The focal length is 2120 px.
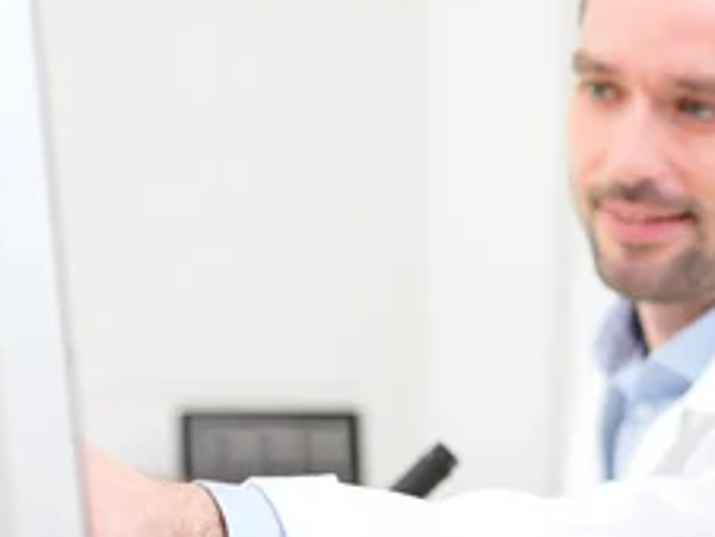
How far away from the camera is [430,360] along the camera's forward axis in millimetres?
3712

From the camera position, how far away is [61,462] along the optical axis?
0.63 metres

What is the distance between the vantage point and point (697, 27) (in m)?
2.00

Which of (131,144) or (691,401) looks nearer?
(691,401)

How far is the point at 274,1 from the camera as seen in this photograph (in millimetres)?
3654

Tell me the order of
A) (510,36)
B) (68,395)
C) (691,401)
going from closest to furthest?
(68,395), (691,401), (510,36)

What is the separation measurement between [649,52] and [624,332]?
34 cm

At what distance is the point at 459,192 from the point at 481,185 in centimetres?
6

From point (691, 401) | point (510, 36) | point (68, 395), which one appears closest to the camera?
point (68, 395)

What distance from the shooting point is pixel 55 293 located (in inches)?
24.8

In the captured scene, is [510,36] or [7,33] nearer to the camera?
[7,33]

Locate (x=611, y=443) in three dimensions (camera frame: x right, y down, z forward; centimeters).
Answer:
(26, 18, 219)

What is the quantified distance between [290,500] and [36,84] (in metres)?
0.63

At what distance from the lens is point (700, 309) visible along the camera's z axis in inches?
82.7

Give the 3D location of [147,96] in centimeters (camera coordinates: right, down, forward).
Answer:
(-34, -28, 358)

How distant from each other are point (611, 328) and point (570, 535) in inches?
33.8

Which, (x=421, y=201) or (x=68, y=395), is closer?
(x=68, y=395)

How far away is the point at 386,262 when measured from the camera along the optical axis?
3704mm

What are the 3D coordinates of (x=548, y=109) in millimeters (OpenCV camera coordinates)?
(312, -260, 3481)

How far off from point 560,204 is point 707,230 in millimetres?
1413

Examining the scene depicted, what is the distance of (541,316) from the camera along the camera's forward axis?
11.4 feet

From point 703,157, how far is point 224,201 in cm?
168

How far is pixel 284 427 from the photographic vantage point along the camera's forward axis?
3.52 m
